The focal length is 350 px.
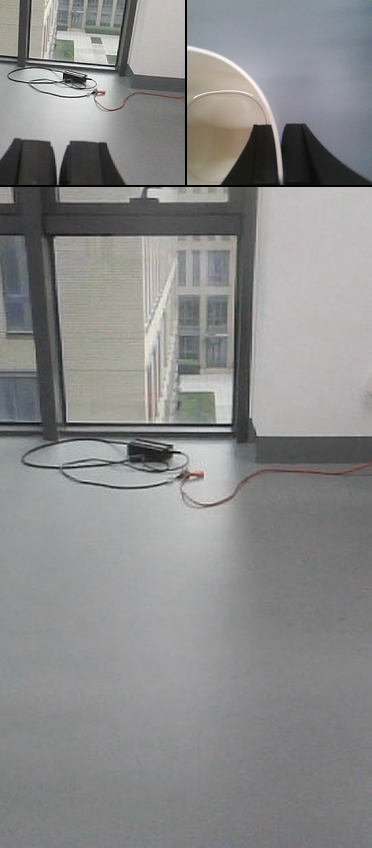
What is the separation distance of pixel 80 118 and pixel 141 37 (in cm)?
77.8

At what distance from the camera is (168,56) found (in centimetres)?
254.9

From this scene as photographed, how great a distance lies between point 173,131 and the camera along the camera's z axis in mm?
2096

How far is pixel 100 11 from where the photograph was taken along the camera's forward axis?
9.937 ft

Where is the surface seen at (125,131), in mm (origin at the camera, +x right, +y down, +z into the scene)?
(180, 213, 2008)

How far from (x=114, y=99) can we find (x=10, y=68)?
81.7 centimetres

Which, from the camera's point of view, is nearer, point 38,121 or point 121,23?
point 38,121

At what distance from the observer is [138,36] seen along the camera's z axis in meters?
2.540

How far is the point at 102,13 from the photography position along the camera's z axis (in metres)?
3.033

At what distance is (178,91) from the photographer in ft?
8.674

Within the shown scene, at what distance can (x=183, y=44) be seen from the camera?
2523 millimetres

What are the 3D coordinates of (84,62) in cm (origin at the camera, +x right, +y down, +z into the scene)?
(-6.1, -24.0, 285.9)

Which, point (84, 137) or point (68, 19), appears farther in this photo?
point (68, 19)

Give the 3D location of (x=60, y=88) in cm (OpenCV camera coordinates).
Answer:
(-21.1, -2.3, 236.0)

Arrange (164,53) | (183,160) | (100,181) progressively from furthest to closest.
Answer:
(164,53)
(183,160)
(100,181)

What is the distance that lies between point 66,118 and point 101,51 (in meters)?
1.155

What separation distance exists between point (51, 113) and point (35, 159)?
6.438ft

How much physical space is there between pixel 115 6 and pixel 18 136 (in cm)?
153.1

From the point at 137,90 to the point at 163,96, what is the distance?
175mm

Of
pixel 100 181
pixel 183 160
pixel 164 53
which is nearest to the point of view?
pixel 100 181

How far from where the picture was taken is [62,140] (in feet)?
6.010

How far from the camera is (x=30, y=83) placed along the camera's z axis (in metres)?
2.388

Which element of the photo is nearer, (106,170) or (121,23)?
(106,170)
